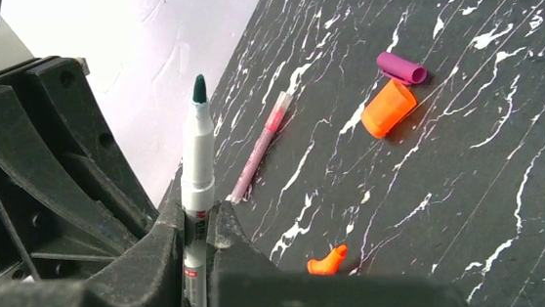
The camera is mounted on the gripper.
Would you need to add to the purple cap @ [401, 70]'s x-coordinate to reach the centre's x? No.
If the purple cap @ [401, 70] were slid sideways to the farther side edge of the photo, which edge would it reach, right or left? Left.
